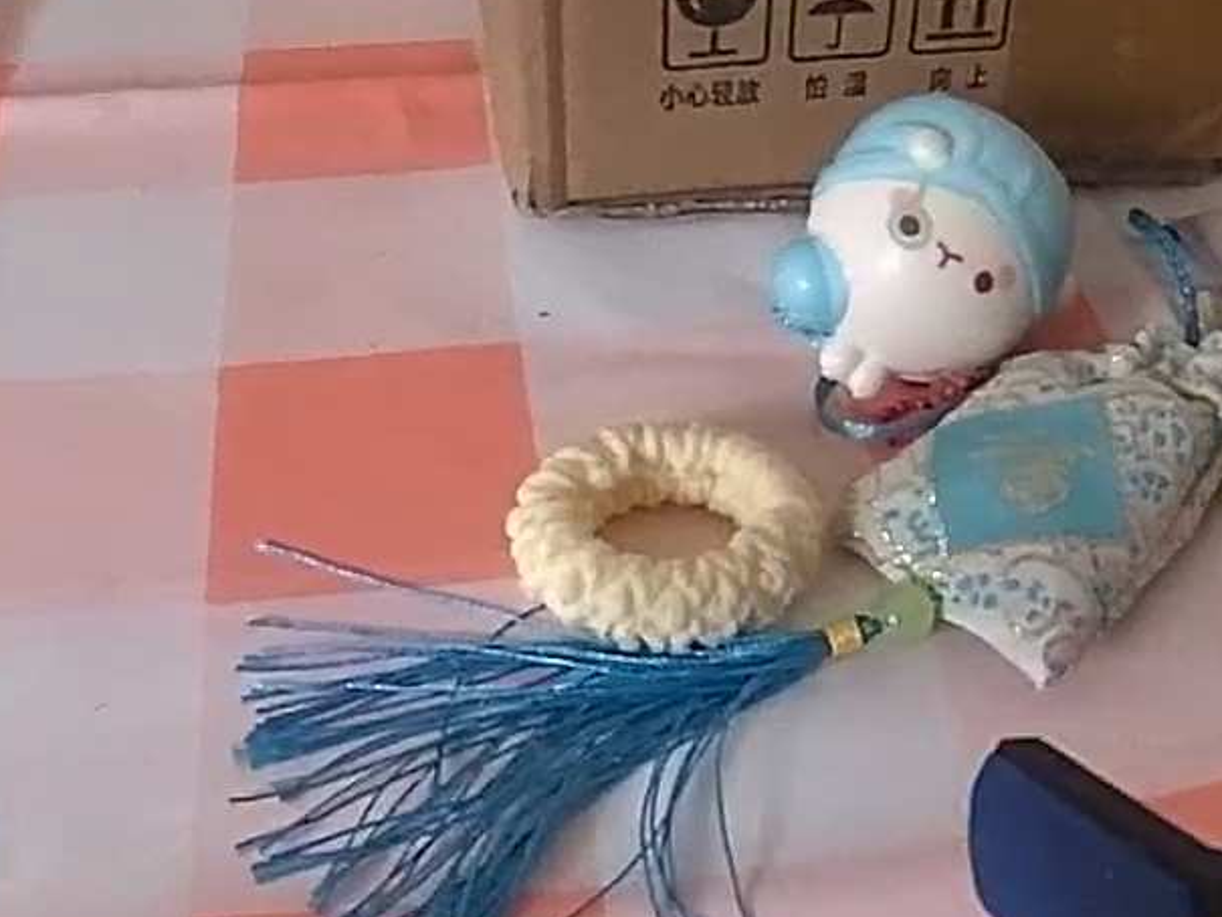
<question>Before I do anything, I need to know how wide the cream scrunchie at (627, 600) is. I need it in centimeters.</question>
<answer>Roughly 4.8 centimetres.</answer>
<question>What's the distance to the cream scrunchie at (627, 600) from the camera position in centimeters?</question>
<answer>Roughly 21.6 centimetres.</answer>
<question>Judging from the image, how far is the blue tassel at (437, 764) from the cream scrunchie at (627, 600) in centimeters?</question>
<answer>Roughly 3.6 centimetres.</answer>
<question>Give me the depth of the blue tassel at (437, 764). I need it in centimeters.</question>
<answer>Roughly 20.8 centimetres.</answer>
